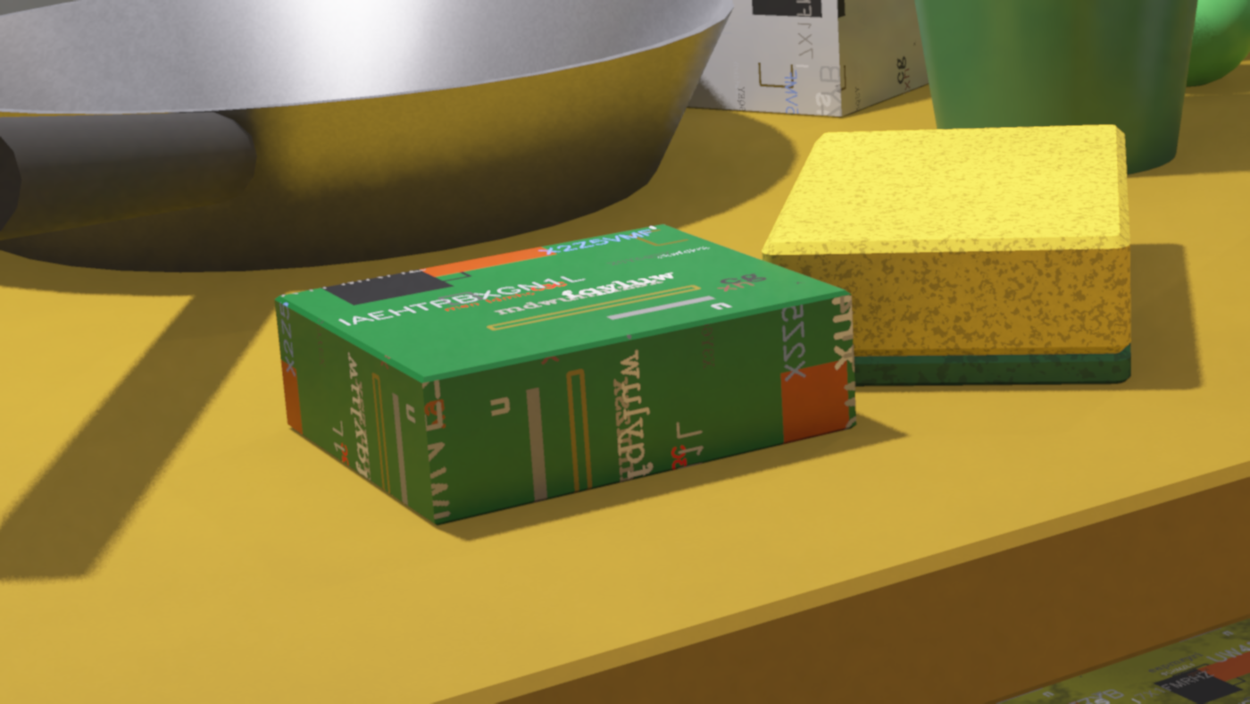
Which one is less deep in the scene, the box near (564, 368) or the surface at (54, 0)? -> box near (564, 368)
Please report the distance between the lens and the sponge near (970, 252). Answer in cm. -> 50
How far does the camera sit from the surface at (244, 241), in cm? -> 63
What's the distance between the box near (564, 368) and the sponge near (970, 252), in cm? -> 9
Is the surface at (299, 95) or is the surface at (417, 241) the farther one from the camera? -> surface at (299, 95)
